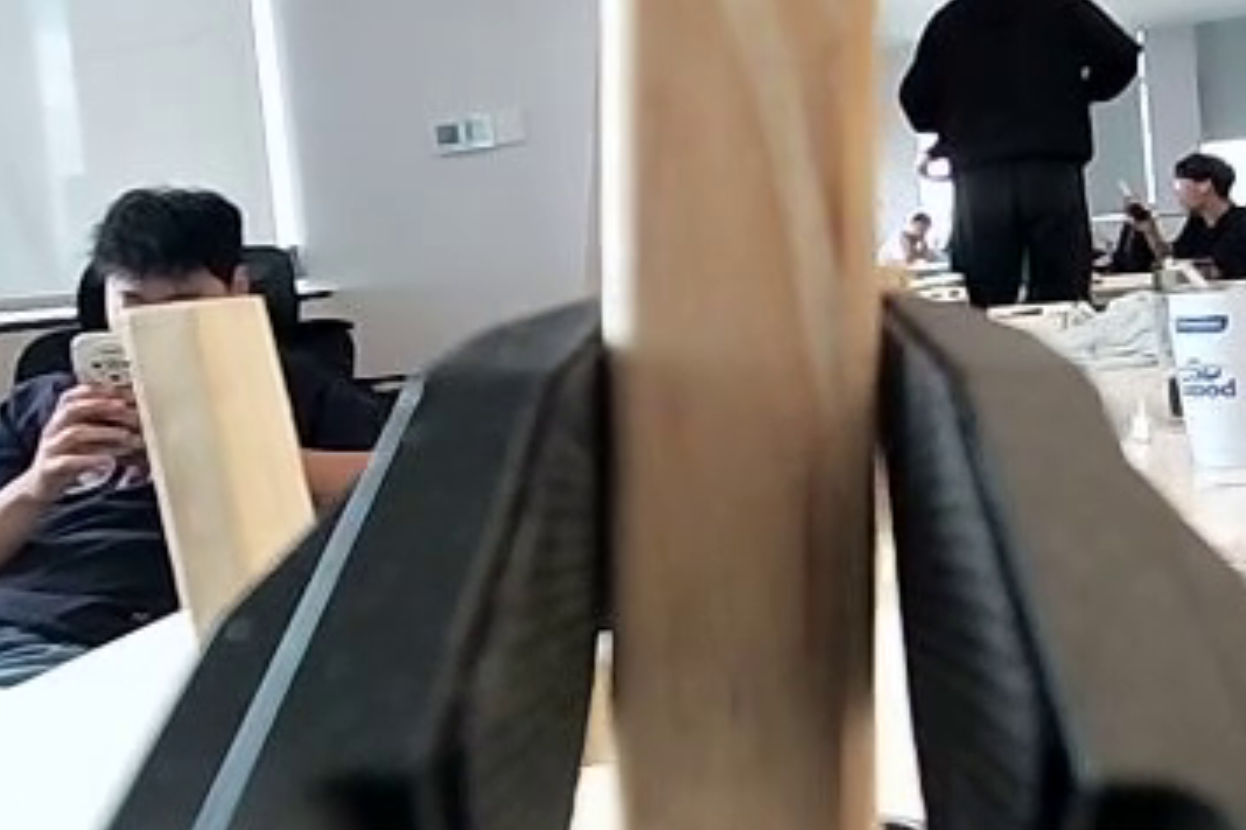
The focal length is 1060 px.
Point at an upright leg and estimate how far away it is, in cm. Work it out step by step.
Position in the image: (750, 5)
Edge pixels: (614, 436), (873, 436)
Span in pixels = 873 - 614 = 259 px
True span ≈ 2.1 cm
Depth = focal length * true span / span in pixels = 1060 * 2.1 / 259 = 8.6 cm
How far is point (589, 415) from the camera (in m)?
0.082
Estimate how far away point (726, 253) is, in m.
0.083
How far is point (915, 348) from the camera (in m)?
0.080
